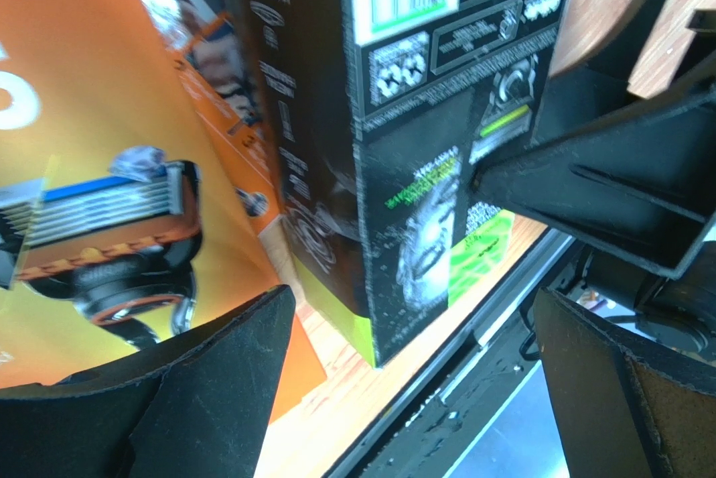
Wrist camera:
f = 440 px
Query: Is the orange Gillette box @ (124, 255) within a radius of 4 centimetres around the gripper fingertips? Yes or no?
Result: No
